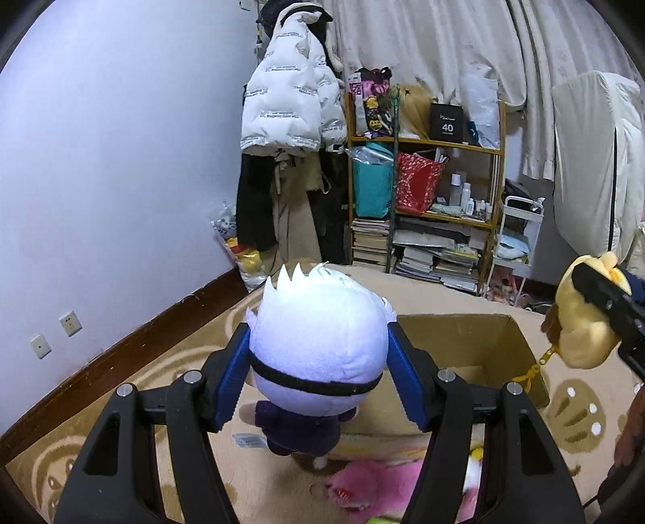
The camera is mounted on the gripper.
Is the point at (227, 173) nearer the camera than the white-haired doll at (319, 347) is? No
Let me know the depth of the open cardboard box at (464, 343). Roughly 285 millimeters
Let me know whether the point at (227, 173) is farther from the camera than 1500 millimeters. No
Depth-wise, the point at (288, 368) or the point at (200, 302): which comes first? The point at (288, 368)
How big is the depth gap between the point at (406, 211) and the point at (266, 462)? Roughly 822 millimeters
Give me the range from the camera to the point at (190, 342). Roughly 416 millimeters
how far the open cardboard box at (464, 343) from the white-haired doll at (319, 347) Roughly 288 millimeters
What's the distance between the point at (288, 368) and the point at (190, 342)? Roughly 418 millimeters
